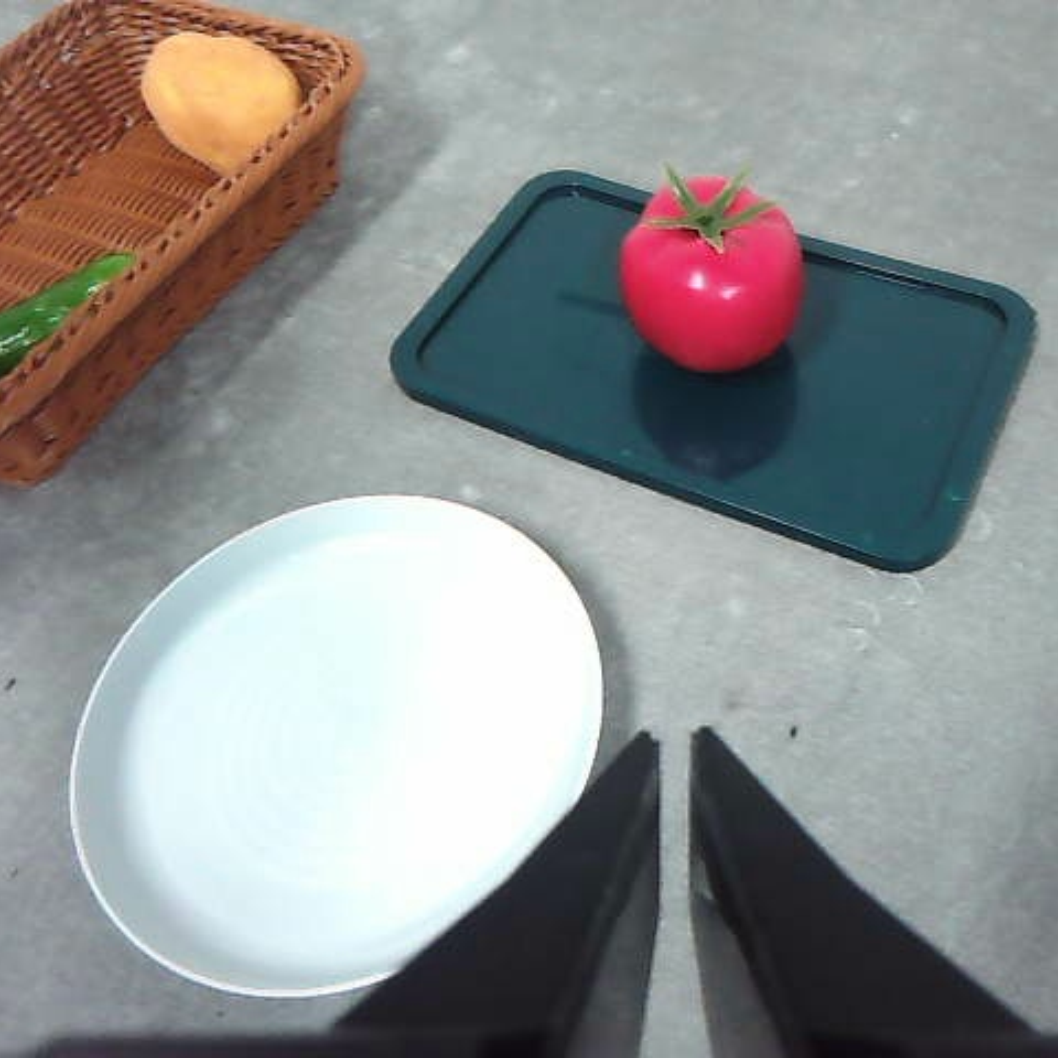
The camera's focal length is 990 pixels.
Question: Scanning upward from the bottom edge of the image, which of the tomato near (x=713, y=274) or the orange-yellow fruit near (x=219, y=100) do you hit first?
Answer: the tomato

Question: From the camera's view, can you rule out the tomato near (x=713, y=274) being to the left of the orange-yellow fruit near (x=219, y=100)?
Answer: yes

